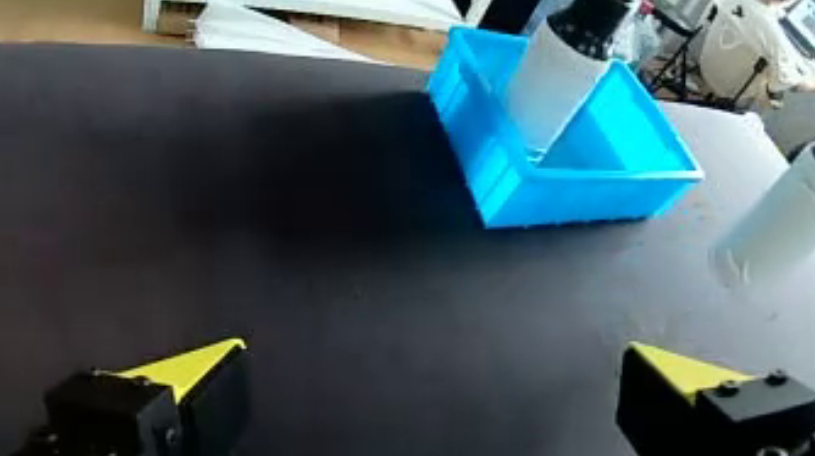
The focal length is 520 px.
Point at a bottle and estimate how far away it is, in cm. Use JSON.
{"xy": [564, 64], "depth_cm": 37.0}
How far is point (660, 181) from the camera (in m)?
0.423
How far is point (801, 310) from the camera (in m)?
0.506
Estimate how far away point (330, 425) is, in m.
0.249
